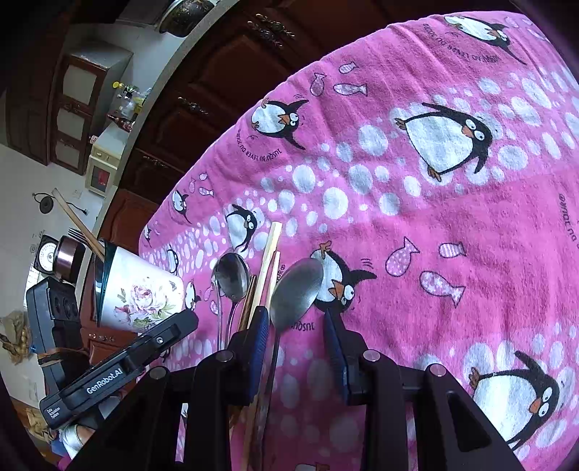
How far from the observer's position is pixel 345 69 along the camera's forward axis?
114 millimetres

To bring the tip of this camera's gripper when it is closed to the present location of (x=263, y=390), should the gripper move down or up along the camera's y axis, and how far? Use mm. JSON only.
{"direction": "down", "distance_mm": 55}

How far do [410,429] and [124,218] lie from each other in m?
1.444

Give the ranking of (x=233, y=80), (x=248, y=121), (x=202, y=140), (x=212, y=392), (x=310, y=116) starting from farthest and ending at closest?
(x=202, y=140) > (x=233, y=80) > (x=248, y=121) > (x=310, y=116) > (x=212, y=392)

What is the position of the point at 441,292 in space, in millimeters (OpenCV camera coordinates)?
(68, 16, 84)

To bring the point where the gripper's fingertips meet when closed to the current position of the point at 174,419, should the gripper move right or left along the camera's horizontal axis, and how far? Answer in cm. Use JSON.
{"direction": "left", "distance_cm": 4.1}

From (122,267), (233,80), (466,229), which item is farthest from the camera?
(233,80)

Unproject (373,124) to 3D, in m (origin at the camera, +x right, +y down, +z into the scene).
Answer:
(0.053, -0.087, 0.120)

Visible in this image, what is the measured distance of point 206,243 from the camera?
256 millimetres

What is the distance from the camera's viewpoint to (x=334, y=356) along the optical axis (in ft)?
0.289

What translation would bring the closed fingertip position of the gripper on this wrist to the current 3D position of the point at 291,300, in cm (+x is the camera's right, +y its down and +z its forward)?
(-0.1, -0.9, 1.1)

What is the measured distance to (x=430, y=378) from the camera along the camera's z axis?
0.061 metres

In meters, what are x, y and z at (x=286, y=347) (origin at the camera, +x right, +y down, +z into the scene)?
(-0.003, 0.057, 0.135)

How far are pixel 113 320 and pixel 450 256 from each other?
1.065ft

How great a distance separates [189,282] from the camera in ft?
0.883

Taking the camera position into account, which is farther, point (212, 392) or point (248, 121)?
point (248, 121)

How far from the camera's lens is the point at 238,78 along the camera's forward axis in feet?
1.885

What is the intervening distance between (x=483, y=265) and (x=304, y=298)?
102mm

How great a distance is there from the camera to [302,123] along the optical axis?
0.149 m

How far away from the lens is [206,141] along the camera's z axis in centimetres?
83.5

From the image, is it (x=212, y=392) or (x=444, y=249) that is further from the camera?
(x=444, y=249)

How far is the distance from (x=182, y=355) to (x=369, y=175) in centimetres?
27.1

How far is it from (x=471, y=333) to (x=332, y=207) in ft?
0.366

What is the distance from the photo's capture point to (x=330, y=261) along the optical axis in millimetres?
134

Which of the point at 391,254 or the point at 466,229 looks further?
the point at 391,254

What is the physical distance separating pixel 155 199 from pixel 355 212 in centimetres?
141.4

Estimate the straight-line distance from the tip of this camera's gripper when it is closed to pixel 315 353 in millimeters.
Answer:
24
